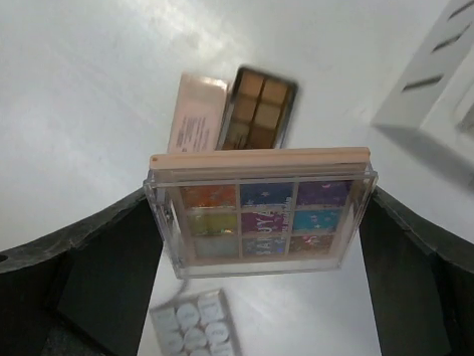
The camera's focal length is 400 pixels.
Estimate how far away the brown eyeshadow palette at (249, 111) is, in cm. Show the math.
Actual size ~ 5.0 cm
Edge pixels: (228, 106), (287, 121)
Apparent size = sqrt((287 - 228)**2 + (121 - 106)**2) = 61 px
Depth = focal length * actual size / apparent size = 400 * 5.0 / 61 = 32.8 cm
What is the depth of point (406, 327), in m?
0.093
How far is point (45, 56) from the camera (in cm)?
33.8
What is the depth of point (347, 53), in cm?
33.0
